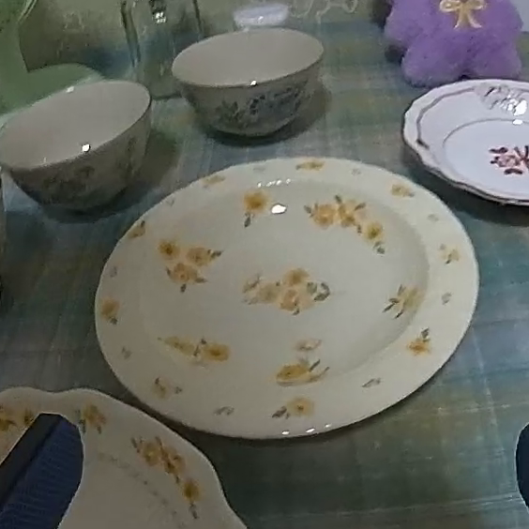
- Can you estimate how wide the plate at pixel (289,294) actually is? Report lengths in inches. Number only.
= 7.8
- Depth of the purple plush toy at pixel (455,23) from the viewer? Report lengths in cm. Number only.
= 48.0
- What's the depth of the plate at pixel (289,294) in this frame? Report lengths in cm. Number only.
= 32.7
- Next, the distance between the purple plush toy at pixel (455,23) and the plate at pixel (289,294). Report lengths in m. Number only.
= 0.316
